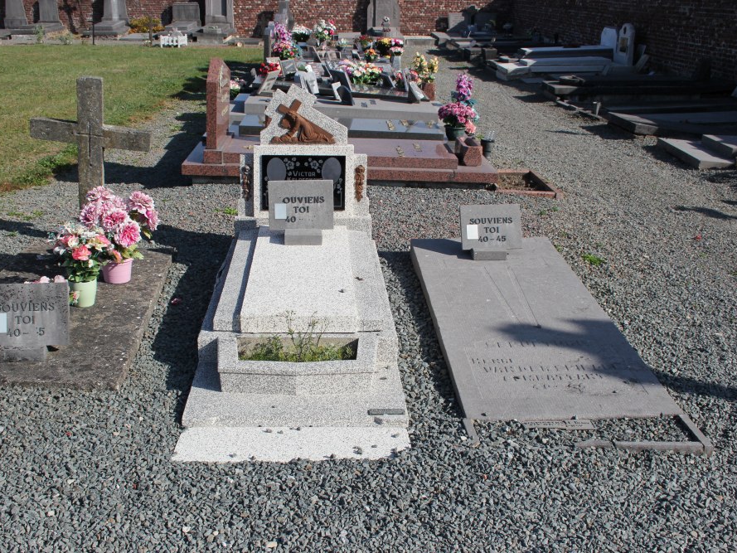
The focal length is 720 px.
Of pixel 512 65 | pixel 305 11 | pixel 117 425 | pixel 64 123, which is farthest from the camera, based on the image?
pixel 305 11

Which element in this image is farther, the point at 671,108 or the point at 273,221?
the point at 671,108

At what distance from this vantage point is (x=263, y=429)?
4399 mm

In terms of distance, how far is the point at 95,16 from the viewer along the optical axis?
30.1m

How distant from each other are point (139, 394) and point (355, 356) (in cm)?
145

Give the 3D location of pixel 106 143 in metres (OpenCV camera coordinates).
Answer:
(-2.48, -1.26, 6.75)

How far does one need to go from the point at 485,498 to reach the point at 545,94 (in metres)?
15.1

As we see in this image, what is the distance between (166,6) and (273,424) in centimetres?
2994

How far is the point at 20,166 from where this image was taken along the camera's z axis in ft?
31.9

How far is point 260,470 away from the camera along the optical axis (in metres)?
4.02

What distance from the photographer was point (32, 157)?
10.3 meters

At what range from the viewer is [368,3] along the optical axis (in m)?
31.0

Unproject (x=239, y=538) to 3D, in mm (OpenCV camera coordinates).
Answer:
(-636, 1287, 3508)

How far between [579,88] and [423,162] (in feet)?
28.0

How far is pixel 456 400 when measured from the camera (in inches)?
188

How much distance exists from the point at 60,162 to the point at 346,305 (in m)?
6.68

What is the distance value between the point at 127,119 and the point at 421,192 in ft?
21.6

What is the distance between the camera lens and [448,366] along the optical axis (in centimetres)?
510

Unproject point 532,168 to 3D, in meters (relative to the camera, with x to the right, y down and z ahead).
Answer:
(2.46, -1.62, 10.81)

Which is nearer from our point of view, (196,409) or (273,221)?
(196,409)

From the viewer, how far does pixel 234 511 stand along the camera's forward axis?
3.70m

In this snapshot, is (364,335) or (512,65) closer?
(364,335)

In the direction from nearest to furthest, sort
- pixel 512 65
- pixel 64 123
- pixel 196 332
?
pixel 196 332 → pixel 64 123 → pixel 512 65
